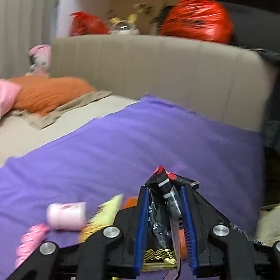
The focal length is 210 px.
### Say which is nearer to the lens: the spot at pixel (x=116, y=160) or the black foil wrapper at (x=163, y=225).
Of the spot at pixel (x=116, y=160) and the black foil wrapper at (x=163, y=225), the shallower in depth is the black foil wrapper at (x=163, y=225).

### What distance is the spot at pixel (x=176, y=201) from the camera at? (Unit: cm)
The camera is separated from the spot at pixel (x=176, y=201) by 10.9cm.

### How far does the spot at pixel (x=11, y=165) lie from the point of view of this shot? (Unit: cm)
The estimated depth of the spot at pixel (x=11, y=165) from the camera is 48.1cm.

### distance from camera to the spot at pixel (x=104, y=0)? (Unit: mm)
Relative to the camera, the spot at pixel (x=104, y=0) sits at a depth of 1559mm.

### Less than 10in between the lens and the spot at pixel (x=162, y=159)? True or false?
false

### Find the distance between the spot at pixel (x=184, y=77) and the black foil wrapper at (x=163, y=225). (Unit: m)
The distance from the spot at pixel (x=184, y=77) to the black foil wrapper at (x=163, y=225) is 0.882m.

